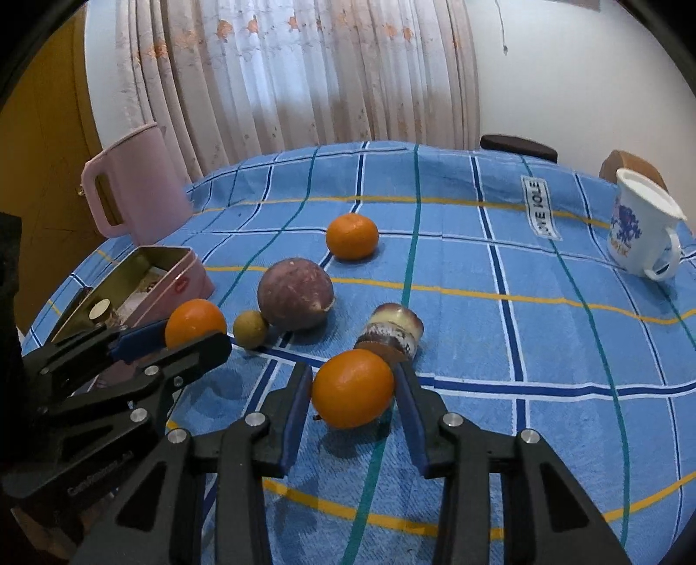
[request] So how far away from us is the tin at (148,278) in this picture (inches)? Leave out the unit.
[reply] 10.8
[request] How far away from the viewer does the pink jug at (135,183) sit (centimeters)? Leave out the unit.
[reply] 31.3
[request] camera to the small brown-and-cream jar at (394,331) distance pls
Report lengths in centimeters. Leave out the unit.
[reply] 13.5
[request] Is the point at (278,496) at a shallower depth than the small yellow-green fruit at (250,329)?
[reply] yes
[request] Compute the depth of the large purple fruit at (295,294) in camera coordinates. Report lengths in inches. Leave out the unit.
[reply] 6.2
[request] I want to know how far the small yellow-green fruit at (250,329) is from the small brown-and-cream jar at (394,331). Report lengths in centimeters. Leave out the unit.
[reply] 9.4
